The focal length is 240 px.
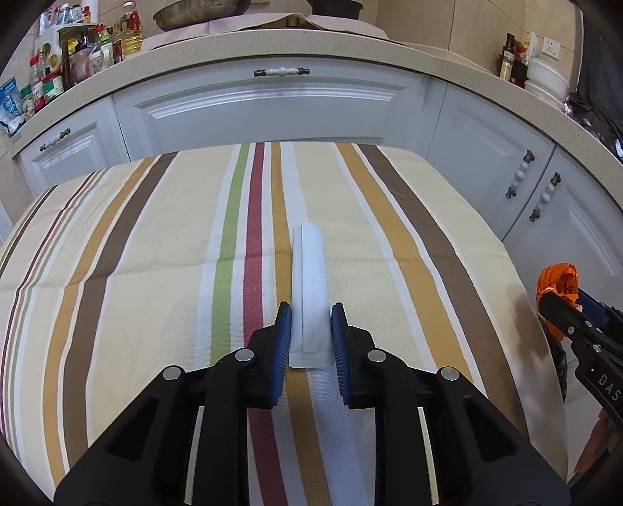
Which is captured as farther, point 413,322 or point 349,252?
point 349,252

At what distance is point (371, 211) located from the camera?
0.684 ft

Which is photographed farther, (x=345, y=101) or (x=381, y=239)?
(x=345, y=101)

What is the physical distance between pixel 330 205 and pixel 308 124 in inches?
16.26

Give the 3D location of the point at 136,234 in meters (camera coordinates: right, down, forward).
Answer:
(-0.159, -0.015, 0.174)

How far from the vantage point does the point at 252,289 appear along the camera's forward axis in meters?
0.15

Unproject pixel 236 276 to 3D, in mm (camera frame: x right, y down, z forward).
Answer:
(-50, 17, 153)

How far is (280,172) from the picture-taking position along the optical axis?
9.69 inches

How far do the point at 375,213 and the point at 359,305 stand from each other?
0.10m

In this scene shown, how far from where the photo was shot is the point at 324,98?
1.588 ft

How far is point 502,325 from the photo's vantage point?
0.13 metres

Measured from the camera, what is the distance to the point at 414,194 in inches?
9.25

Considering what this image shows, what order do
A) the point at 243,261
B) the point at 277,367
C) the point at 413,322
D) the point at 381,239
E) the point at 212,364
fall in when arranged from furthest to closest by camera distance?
1. the point at 381,239
2. the point at 243,261
3. the point at 413,322
4. the point at 212,364
5. the point at 277,367

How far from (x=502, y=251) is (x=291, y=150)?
10.71 inches

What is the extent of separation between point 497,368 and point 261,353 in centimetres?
15.3

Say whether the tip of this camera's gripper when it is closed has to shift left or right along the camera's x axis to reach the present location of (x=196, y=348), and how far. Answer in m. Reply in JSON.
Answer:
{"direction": "left", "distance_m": 0.067}

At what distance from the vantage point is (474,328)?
134 millimetres

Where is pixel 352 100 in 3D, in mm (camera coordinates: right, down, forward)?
(98, -373, 505)

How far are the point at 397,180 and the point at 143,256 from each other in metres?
0.26

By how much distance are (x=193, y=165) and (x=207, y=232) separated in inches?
5.18

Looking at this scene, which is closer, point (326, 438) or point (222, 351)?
point (326, 438)

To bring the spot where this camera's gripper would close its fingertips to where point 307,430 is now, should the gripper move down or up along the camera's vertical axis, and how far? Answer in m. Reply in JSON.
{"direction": "down", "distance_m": 0.053}

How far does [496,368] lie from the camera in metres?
0.11

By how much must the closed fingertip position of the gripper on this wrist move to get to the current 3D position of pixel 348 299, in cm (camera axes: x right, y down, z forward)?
(2.3, -0.5, 1.7)

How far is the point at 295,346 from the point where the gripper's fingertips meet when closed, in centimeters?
2.2

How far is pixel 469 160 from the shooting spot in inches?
18.52

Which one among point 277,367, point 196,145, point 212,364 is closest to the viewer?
point 277,367
